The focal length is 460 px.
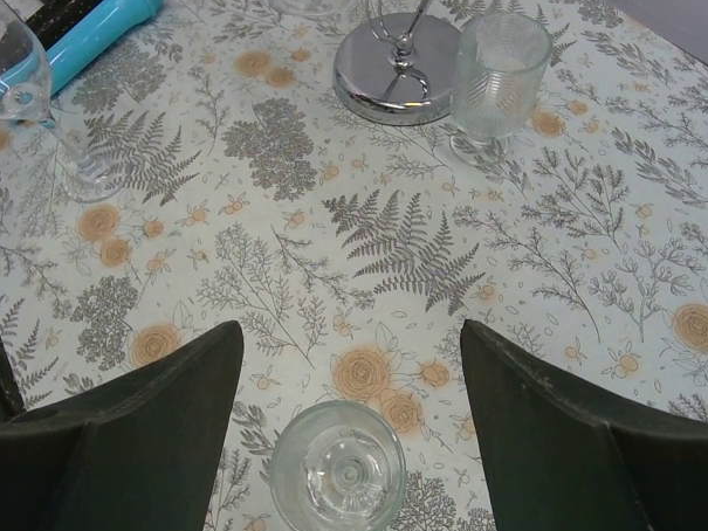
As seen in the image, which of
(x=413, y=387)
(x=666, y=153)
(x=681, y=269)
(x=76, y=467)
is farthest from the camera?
(x=666, y=153)

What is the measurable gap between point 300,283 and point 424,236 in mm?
115

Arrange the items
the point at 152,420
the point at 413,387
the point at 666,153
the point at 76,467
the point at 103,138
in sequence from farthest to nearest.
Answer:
the point at 103,138
the point at 666,153
the point at 413,387
the point at 152,420
the point at 76,467

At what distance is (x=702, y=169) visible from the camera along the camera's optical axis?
0.412 m

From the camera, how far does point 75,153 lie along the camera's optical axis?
0.469m

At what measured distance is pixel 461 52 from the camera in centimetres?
34.6

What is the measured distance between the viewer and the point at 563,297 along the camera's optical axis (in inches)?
14.54

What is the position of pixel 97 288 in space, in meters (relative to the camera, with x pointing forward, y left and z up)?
(0.403, 0.226, -0.020)

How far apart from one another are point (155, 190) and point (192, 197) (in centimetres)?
4.0

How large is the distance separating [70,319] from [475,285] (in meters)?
0.346

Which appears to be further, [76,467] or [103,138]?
[103,138]

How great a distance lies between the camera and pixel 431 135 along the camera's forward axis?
0.451m

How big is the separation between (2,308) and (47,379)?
3.44 inches

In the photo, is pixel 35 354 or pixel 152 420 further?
pixel 35 354

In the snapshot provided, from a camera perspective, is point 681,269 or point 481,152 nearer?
point 681,269

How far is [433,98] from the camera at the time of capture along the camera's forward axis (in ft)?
1.462

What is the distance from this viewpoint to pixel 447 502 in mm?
312

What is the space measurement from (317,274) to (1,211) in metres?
0.326

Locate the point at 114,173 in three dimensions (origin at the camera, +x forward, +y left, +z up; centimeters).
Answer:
(45.8, 23.9, 9.2)

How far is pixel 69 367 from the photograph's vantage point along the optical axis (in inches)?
14.71

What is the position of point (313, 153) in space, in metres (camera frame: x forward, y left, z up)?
(0.451, 0.040, 0.109)

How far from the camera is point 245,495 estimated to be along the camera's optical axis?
1.060 feet

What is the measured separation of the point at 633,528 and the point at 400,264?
0.332 m
